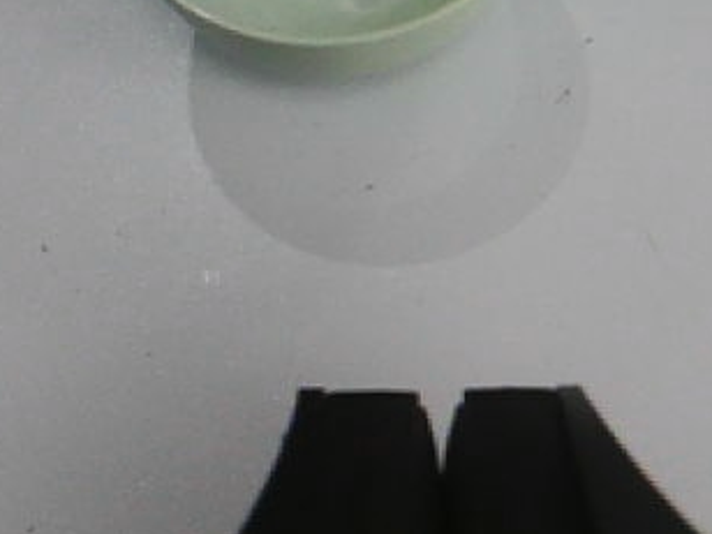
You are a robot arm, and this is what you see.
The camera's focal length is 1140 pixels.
### What depth does the camera see the spot at pixel (142, 28) at?
Approx. 39.9 centimeters.

### What depth does the camera see the spot at pixel (33, 384) at?
Approx. 35.1 centimeters.

### What depth does the camera see the spot at pixel (19, 79) at?
Approx. 39.2 centimeters.

### What depth does the camera see the spot at pixel (176, 271) at?
Approx. 36.3 centimeters.

### What depth does the camera see the spot at pixel (706, 33) at?
Approx. 38.5 centimeters.

